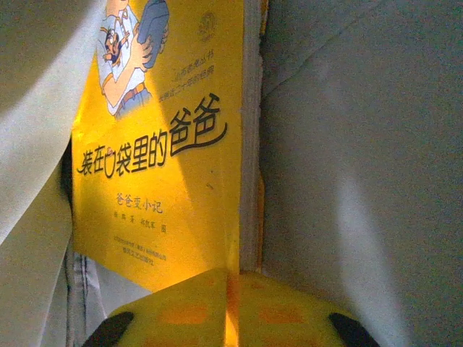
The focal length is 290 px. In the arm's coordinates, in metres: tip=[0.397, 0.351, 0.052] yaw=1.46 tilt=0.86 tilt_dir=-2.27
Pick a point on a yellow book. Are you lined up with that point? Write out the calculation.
Yellow book: at (166, 181)
Where the gripper would land if it went straight down: (233, 285)
Error right in the image ≈ -0.036 m
Error up in the image ≈ 0.034 m
Image right, in the arm's axes = (cos(yaw), sin(yaw)) = (cos(1.46), sin(1.46)) = (0.111, 0.994)
Image up, in the arm's axes = (-sin(yaw), cos(yaw)) = (-0.994, 0.111)
Move = error right * image right + error up * image up = -0.036 * (0.111, 0.994) + 0.034 * (-0.994, 0.111) = (-0.038, -0.032) m
New position = tip + move = (0.397, 0.351) + (-0.038, -0.032) = (0.359, 0.319) m
Distance to move = sqrt((-0.038)^2 + (-0.032)^2) = 0.050 m
Lined up (within 0.02 m)? 0.050 >= 0.02, so no
